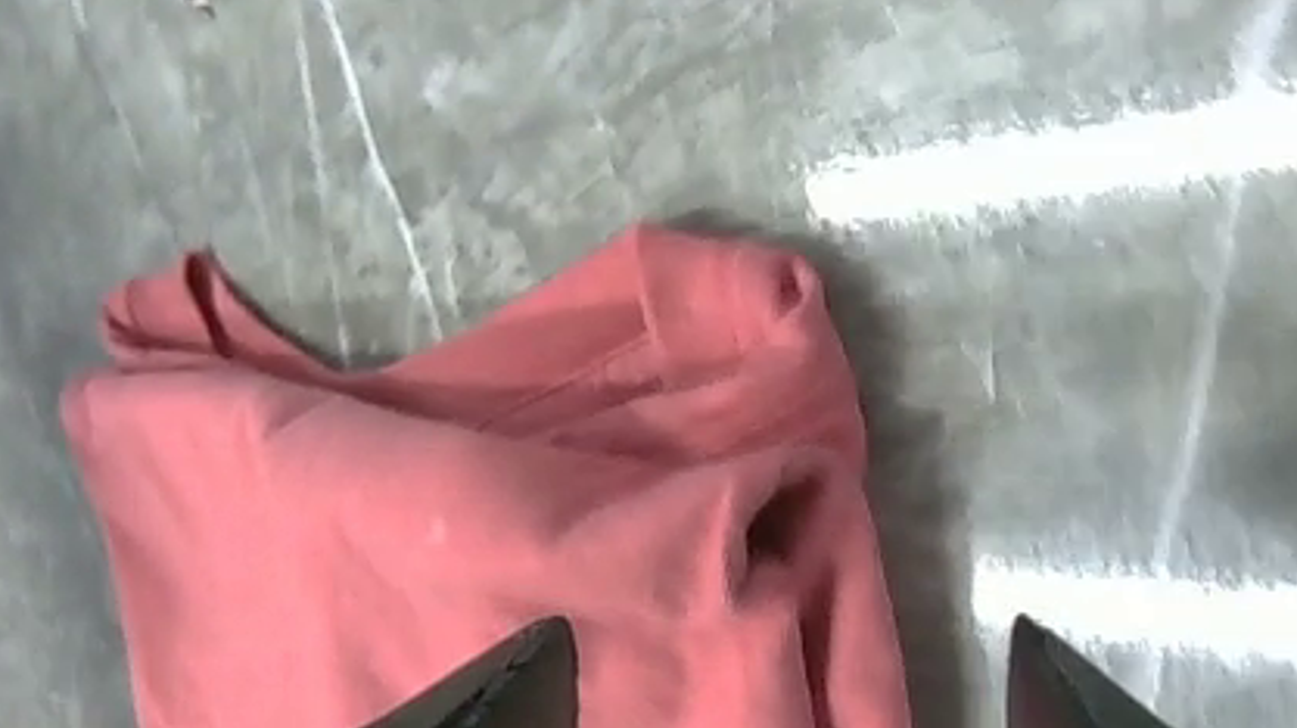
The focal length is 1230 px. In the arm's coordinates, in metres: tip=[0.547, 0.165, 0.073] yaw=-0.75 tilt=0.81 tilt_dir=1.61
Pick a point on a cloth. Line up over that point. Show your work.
Cloth: at (629, 458)
Going straight down, the gripper lands at: (1003, 526)
Error right in the picture: about -0.062 m
Error up in the picture: about 0.004 m
Picture right, in the arm's axes = (cos(yaw), sin(yaw)) = (cos(-0.75), sin(-0.75)) = (0.732, -0.682)
Picture up, in the arm's axes = (-sin(yaw), cos(yaw)) = (0.682, 0.732)
Move = error right * picture right + error up * picture up = -0.062 * (0.732, -0.682) + 0.004 * (0.682, 0.732) = (-0.043, 0.045) m
Target = tip + move = (0.547, 0.165) + (-0.043, 0.045) = (0.504, 0.210) m
Distance to move = sqrt((-0.043)^2 + 0.045^2) = 0.062 m
Lined up before moving (within 0.02 m)? 0.062 >= 0.02, so no
